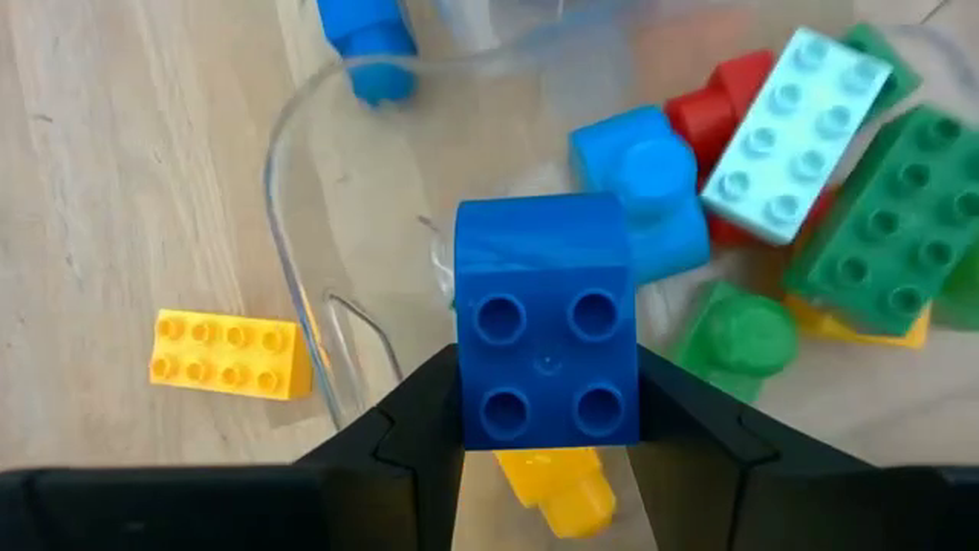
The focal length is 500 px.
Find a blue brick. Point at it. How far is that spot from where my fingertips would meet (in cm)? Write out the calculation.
Where the fingertips would meet: pixel (540, 362), depth ≈ 10.9 cm
Blue brick: pixel (543, 345), depth ≈ 8.4 cm
Forward = object depth − fingertip depth = 8.4 − 10.9 = -2.5 cm
Right of the fingertips ≈ -0.2 cm
Down from the fingertips ≈ -0.7 cm
Total distance = √(forward² + right² + down²) = √((-2.5)² + (-0.2)² + (-0.7)²) = 2.6 cm
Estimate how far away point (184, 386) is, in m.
0.202
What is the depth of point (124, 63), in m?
0.244
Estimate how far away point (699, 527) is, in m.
0.069
